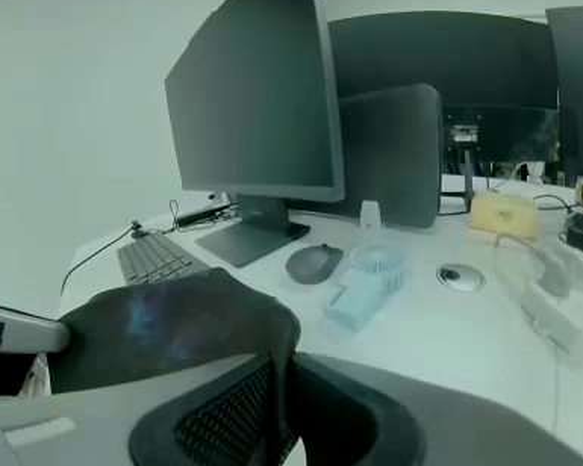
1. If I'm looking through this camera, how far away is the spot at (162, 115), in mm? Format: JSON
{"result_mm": 850}
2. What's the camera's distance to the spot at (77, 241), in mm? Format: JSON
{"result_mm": 704}
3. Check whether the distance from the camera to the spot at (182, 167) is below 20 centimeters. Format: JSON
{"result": false}
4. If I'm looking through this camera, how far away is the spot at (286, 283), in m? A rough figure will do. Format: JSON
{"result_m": 0.31}
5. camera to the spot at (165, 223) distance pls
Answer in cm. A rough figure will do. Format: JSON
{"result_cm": 73}
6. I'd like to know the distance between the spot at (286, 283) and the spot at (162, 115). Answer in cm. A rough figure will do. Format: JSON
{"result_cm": 96}
